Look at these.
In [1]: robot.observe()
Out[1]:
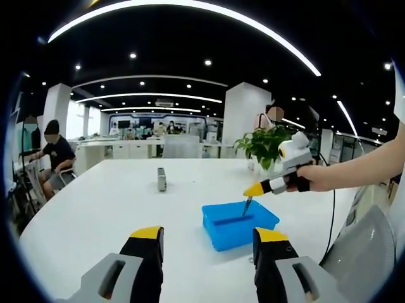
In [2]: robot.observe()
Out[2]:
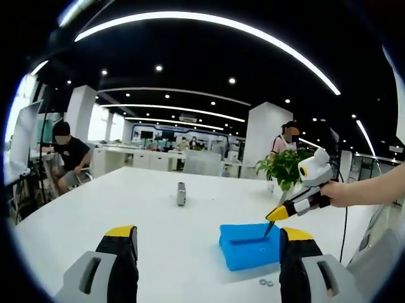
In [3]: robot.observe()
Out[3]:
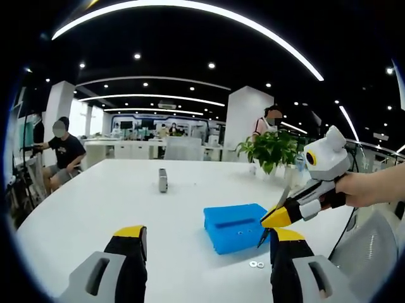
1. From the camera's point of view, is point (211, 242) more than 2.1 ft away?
nope
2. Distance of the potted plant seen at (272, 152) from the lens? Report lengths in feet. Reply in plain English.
About 2.3 ft.
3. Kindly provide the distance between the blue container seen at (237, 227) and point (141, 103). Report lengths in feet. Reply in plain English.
19.4 ft or so.
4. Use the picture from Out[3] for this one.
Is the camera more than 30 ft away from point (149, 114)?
nope
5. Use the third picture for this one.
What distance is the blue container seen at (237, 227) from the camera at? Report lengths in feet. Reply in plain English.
That's 1.1 ft.
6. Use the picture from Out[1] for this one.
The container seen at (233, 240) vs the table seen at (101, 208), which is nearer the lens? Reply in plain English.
The container, by the look of it.
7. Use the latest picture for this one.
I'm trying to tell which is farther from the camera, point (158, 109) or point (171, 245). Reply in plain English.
Point (158, 109) lies farther out.
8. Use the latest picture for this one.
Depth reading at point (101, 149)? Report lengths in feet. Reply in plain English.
8.5 ft from the camera.
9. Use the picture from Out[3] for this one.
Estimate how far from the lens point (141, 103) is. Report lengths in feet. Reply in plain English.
It's roughly 15.4 ft from the lens.
